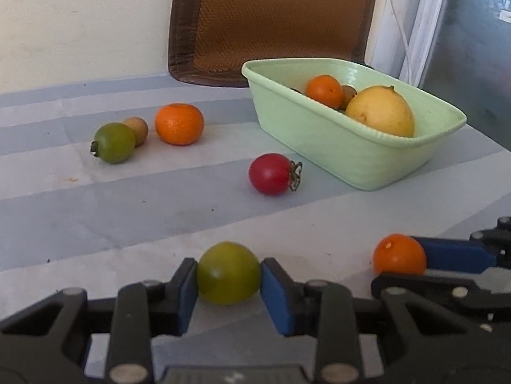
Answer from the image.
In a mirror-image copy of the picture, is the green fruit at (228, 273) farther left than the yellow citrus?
no
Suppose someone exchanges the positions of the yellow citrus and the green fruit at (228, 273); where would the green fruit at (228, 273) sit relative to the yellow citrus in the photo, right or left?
right
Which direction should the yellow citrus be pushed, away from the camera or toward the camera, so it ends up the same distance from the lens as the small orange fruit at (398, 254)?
toward the camera
